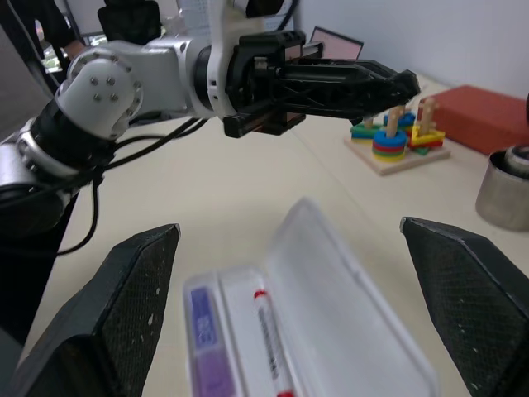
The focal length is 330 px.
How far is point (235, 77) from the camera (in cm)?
21.4
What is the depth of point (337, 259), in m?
0.260
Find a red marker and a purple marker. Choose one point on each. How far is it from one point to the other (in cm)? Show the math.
Red marker: pixel (279, 371), depth ≈ 27.1 cm
Purple marker: pixel (213, 380), depth ≈ 26.9 cm
Offset across the image ≈ 5.6 cm
Depth offset = 27.1 - 26.9 = 0.2 cm
Straight-line distance = √(offset across the image² + depth offset²) = √(5.6² + 0.2²) = 5.6 cm
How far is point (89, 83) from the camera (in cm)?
23.0
